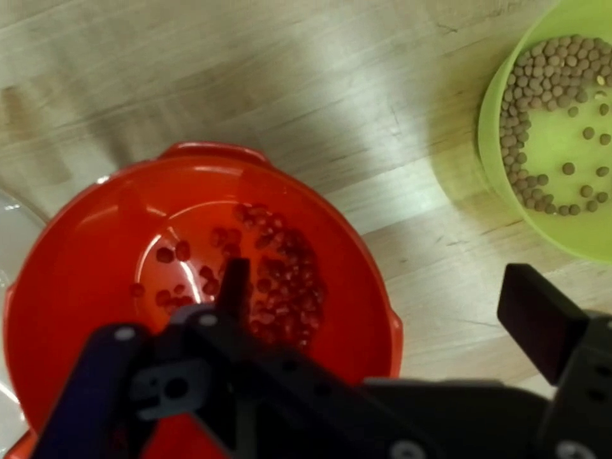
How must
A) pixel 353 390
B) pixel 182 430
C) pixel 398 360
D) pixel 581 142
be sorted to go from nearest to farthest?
1. pixel 353 390
2. pixel 398 360
3. pixel 182 430
4. pixel 581 142

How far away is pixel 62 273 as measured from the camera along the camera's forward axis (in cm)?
18.8

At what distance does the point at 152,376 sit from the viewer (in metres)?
0.107

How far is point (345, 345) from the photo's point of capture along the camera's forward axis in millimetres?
211

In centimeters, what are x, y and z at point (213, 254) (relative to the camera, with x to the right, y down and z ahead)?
(-4.7, 1.3, 23.6)

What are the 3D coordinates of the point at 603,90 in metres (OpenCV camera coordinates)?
(0.145, -0.068, 0.232)

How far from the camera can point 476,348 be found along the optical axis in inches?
10.06

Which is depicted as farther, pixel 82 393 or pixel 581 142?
pixel 581 142

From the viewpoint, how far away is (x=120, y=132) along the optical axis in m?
0.231

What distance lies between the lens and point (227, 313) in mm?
122

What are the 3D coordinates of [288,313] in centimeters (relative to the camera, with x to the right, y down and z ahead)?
(-0.9, 4.2, 23.5)

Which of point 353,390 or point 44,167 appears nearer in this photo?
point 353,390

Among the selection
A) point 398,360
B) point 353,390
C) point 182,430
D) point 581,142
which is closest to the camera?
point 353,390

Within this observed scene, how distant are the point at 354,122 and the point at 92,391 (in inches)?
7.15

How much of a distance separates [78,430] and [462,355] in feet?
0.716

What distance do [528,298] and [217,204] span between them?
14.5 cm

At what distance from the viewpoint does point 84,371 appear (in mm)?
94

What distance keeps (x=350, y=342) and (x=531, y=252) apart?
0.371ft

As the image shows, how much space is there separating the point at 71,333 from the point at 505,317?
0.565 feet

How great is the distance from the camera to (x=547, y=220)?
235 millimetres

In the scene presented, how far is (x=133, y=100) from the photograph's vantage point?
0.750 ft

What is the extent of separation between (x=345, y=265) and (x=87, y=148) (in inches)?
5.55

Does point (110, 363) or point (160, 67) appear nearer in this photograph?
point (110, 363)
